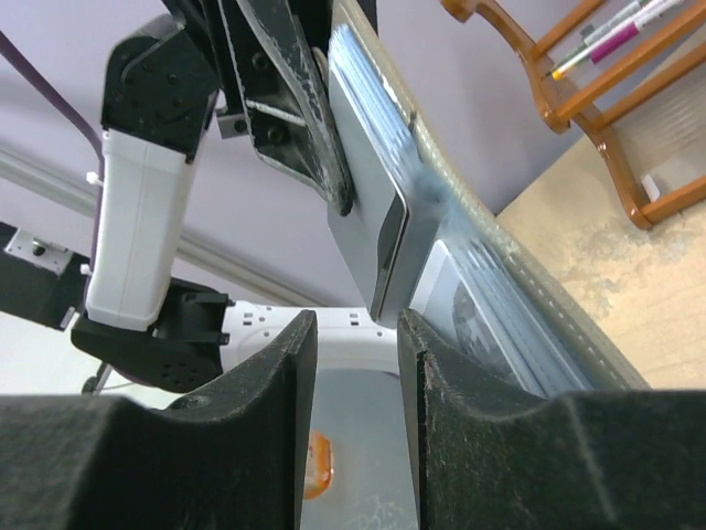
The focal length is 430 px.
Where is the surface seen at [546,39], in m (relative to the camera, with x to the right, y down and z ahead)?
(0.205, -0.254, 0.470)

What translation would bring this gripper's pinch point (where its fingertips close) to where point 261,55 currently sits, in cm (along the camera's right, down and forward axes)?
(-3.8, -10.1, 2.2)

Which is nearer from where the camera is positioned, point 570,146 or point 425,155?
point 425,155

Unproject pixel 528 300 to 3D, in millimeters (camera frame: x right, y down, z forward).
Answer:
(37, 7, 95)

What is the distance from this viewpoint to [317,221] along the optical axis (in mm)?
700

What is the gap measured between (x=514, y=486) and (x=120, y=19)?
61.1cm

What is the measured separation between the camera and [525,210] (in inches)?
24.42

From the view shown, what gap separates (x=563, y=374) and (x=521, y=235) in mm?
554

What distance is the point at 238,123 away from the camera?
20.0 centimetres

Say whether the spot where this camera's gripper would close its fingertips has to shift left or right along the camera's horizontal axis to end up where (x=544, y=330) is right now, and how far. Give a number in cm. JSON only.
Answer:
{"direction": "right", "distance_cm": 4.1}

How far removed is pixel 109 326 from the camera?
36.4 centimetres

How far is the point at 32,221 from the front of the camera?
2.923 feet

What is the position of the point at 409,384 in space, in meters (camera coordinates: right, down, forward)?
(0.012, 0.028, 0.105)

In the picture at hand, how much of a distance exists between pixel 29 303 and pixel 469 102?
3.440 feet

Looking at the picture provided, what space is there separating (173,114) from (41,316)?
100.1 centimetres

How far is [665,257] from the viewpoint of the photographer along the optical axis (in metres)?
0.42

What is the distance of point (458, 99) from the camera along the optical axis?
0.59m

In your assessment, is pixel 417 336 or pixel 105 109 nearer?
pixel 417 336

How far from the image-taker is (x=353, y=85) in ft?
0.40

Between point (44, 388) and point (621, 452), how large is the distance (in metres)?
2.94

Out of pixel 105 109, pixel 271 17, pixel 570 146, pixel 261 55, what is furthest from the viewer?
pixel 570 146

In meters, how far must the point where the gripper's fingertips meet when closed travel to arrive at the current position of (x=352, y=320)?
0.28

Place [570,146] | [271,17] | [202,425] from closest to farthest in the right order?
[202,425], [271,17], [570,146]

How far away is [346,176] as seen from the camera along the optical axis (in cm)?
13.9

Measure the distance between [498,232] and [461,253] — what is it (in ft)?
0.04

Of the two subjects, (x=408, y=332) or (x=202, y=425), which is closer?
(x=202, y=425)

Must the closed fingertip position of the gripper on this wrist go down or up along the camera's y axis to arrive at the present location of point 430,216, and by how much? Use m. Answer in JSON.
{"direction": "up", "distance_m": 0.030}
